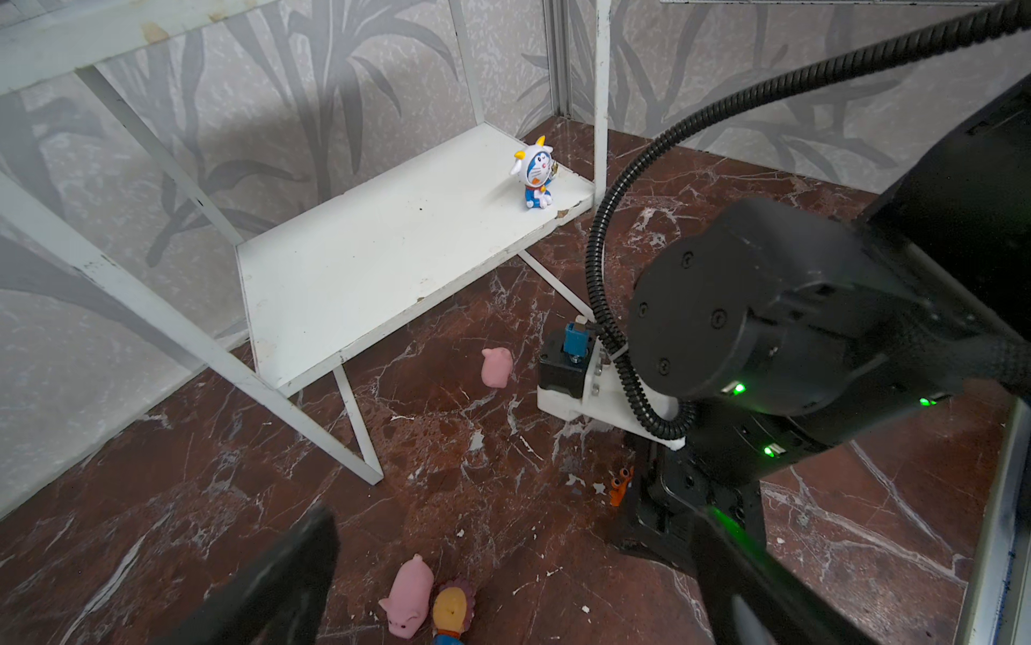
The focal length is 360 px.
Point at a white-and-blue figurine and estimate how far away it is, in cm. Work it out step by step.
Position in the image: (535, 166)
Endpoints: (525, 148), (552, 202)
Apparent size = sqrt((552 - 525)**2 + (202 - 148)**2) = 60 px
Actual size ~ 4.7 cm
Distance = focal length * actual size / apparent size = 360 * 4.7 / 60 = 28.2 cm
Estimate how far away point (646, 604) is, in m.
0.27
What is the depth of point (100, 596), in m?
0.34
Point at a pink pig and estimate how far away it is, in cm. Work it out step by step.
Position in the image: (406, 608)
Endpoints: (392, 586), (428, 608)
Apparent size = sqrt((428 - 392)**2 + (608 - 586)**2) = 42 px
Actual size ~ 3.2 cm
Distance = focal length * actual size / apparent size = 360 * 3.2 / 42 = 27.4 cm
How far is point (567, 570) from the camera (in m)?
0.29
